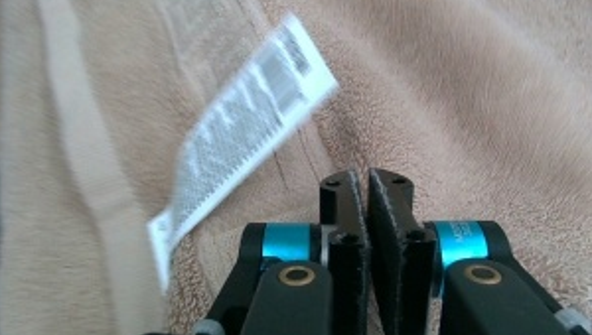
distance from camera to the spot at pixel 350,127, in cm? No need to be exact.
17 cm

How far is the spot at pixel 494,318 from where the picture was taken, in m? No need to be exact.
0.06 m

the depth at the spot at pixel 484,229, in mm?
82 mm

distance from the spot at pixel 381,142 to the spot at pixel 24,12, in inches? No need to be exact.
9 in

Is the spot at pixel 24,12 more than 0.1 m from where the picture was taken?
Yep

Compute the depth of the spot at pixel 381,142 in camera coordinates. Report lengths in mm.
169 mm

